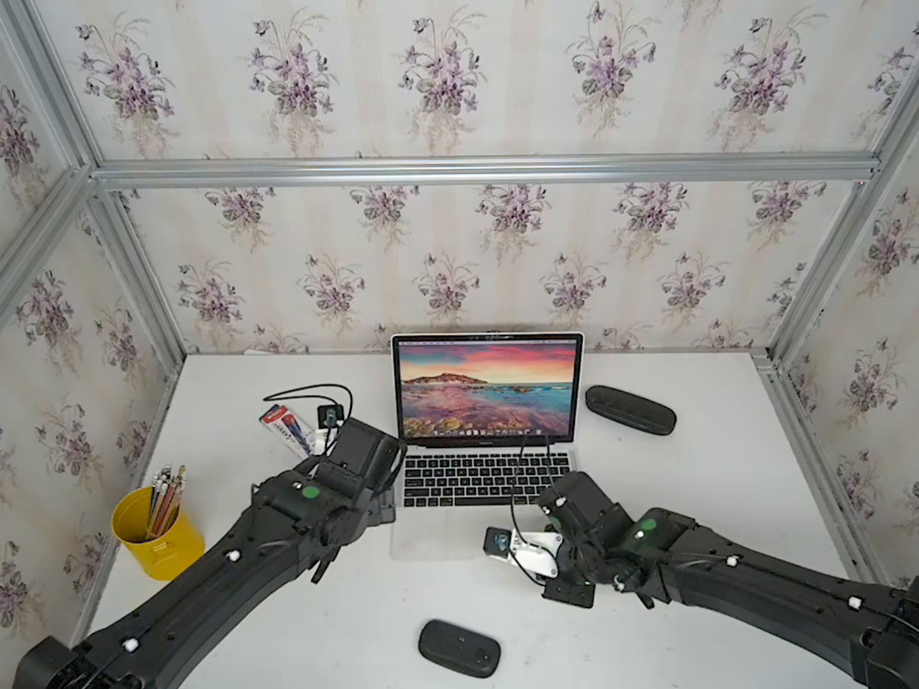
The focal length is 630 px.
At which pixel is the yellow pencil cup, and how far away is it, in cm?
(128, 515), 89.4 cm
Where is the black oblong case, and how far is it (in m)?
(641, 412), 1.103 m
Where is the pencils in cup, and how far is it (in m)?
(170, 482), 0.837 m
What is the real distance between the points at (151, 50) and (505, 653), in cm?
94.8
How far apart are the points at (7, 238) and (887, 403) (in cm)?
129.5
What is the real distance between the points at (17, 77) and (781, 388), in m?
1.328
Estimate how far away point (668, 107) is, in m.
0.930
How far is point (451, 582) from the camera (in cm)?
94.3
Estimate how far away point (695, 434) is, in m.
1.107
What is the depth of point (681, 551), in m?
0.582
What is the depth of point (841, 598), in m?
0.482
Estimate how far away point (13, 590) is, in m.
0.820
